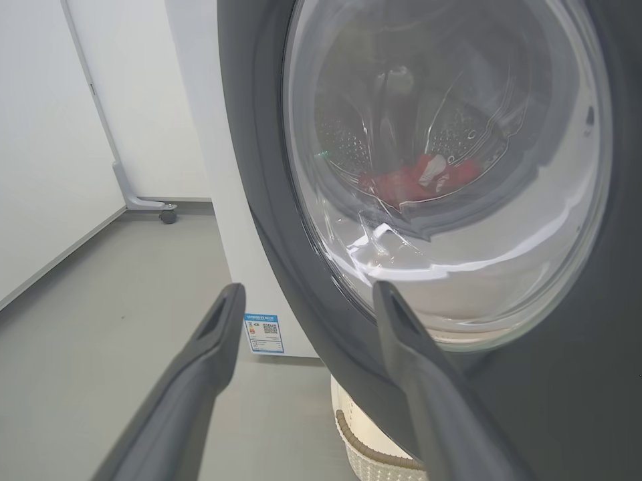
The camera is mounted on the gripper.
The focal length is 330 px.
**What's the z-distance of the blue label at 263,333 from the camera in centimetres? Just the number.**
57.5

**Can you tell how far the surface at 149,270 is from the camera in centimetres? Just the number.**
84.8

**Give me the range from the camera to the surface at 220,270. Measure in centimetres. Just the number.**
84.2

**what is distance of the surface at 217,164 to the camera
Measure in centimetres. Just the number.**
40.8

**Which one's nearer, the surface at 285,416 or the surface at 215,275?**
surface at 285,416

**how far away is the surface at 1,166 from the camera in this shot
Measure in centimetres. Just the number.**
69.4

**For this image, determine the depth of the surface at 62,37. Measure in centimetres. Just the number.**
76.8

